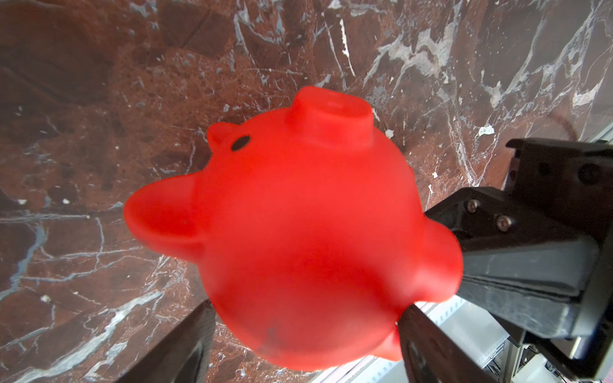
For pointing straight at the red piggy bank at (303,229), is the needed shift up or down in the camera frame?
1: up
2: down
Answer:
1
